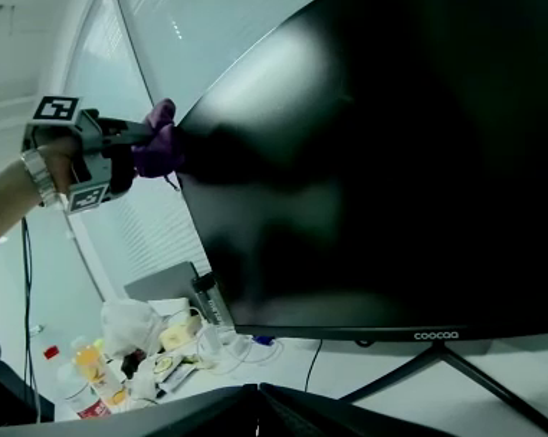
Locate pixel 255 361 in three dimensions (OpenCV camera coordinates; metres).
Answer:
(-0.037, 0.295, 0.386)

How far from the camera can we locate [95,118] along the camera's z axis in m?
0.241

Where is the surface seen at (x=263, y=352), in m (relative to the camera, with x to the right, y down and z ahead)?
(-0.019, 0.288, 0.408)

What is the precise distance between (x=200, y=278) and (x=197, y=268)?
0.237 ft

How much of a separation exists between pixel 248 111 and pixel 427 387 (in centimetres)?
40.4

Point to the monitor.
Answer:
(449, 145)

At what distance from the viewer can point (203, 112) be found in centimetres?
28.9

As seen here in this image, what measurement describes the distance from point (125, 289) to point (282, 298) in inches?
44.72

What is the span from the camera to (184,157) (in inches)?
12.87

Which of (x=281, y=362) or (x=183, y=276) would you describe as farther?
(x=183, y=276)

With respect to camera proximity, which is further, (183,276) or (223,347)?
(183,276)

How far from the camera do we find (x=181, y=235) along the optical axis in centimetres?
63.8

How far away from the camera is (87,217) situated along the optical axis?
130.9 centimetres

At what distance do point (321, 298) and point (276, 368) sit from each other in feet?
0.718

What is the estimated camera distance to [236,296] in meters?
0.324

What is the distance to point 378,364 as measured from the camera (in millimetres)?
269

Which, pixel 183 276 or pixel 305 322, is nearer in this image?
pixel 305 322

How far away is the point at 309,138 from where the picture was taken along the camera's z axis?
0.217 metres
